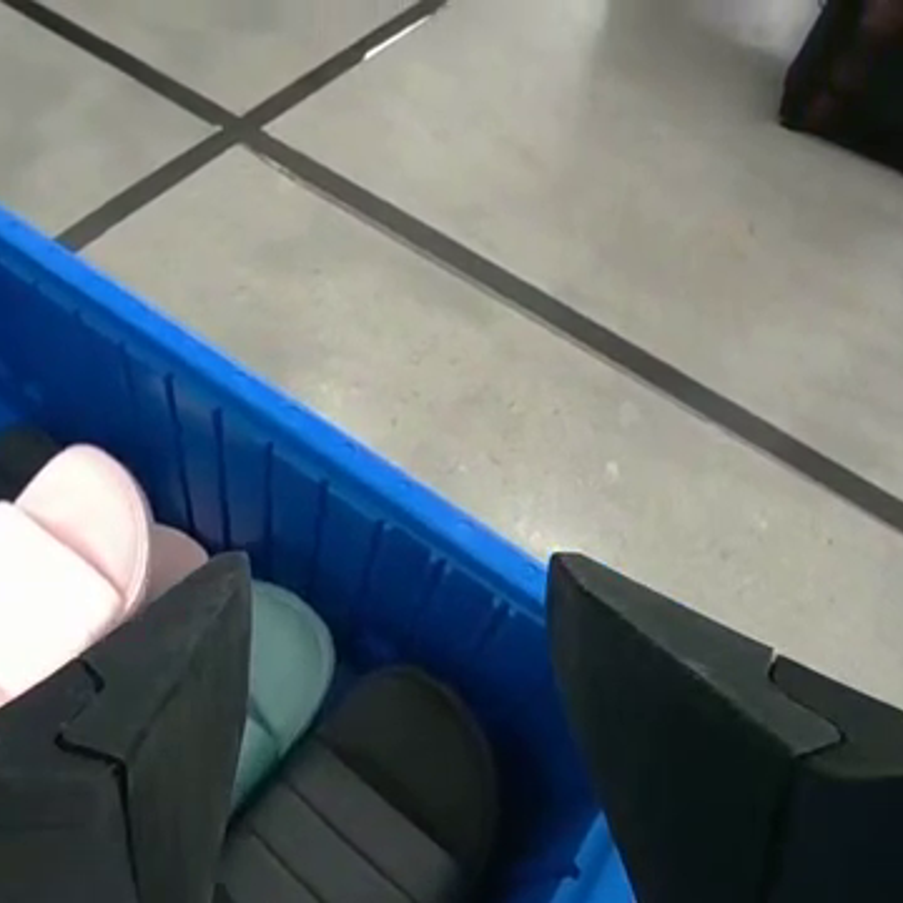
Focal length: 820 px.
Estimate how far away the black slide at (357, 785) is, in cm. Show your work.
True size ~ 10.2 cm
Opposite edges: (269, 785), (495, 785)
Size in pixels = 495 - 269 = 226 px
Depth = focal length * true size / size in pixels = 820 * 10.2 / 226 = 37.0 cm
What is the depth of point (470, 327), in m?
1.814
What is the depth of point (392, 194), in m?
2.039
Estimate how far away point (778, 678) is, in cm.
7.2
